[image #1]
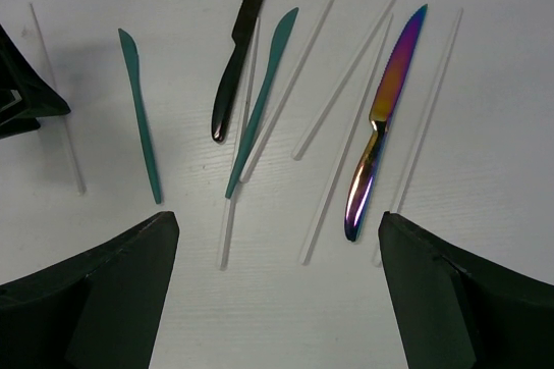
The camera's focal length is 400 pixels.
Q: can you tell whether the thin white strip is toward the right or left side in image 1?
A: left
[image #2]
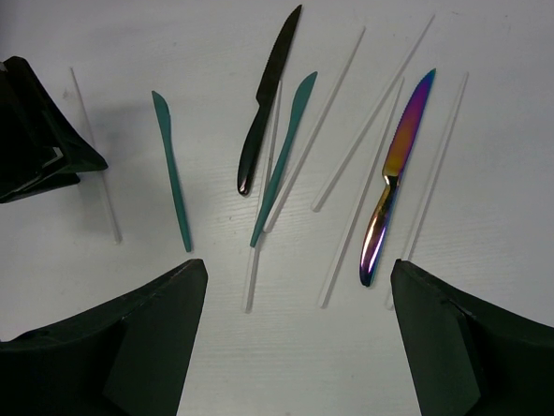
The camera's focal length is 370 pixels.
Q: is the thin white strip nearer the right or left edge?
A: left
